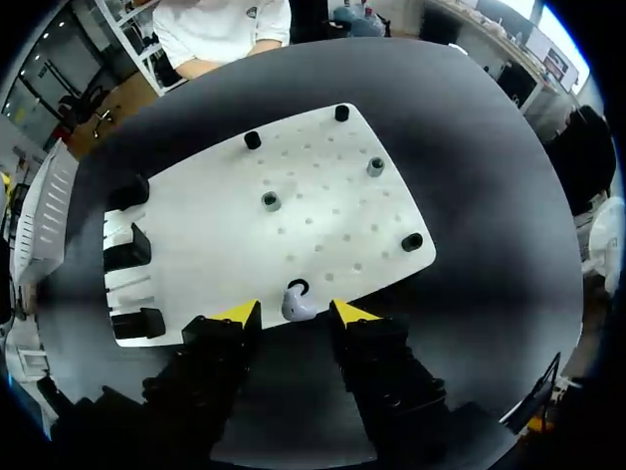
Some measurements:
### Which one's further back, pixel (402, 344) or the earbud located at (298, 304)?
The earbud located at (298, 304)

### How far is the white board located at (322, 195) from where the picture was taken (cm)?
About 14.8 cm

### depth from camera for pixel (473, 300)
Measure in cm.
About 12.9 cm

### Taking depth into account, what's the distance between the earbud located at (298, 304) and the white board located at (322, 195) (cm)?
About 7.9 cm

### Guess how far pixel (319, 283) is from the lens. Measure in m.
About 0.133 m

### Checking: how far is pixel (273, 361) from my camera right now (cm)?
About 12.5 cm

